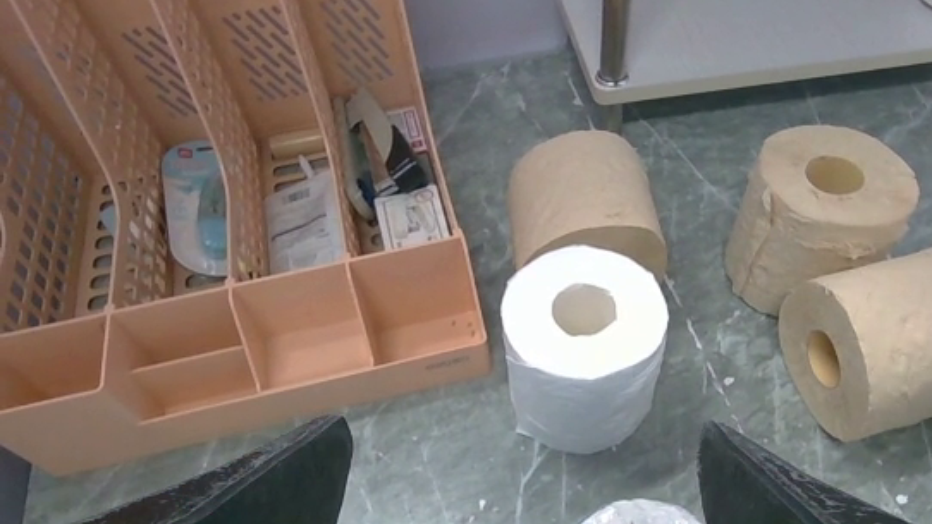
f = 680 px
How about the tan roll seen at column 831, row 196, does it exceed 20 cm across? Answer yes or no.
No.
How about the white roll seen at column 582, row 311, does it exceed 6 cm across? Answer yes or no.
Yes.
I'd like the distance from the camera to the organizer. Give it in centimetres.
55.6 cm.
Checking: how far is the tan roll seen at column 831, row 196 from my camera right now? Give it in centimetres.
46.8 cm.
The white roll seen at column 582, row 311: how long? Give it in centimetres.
14.1 cm.
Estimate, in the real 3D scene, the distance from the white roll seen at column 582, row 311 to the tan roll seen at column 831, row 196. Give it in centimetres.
19.6 cm.
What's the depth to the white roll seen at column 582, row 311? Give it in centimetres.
44.1 cm.
